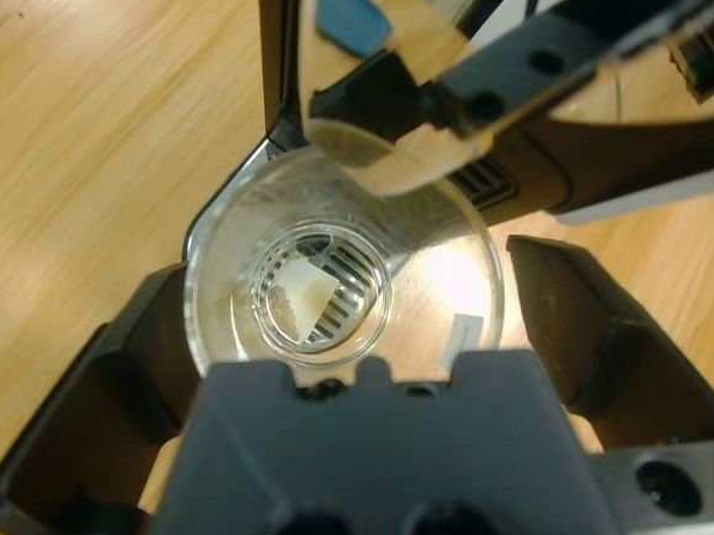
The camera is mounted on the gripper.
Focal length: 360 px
What's the z-distance of the point at (66,76) from the camera, in centimeters? Number only. 16.7
Camera-to-point at (208,29) range, in centimeters? Number only. 18.4
From the camera's point of view, is the point at (73,418) or the point at (15,20) farther away? point at (15,20)
Can you measure the point at (15,20) to the point at (73,418), in centimeters? Number only. 20.2
How far do you reckon the point at (38,123) is from the point at (208,29), in centimeters? Number only. 8.9
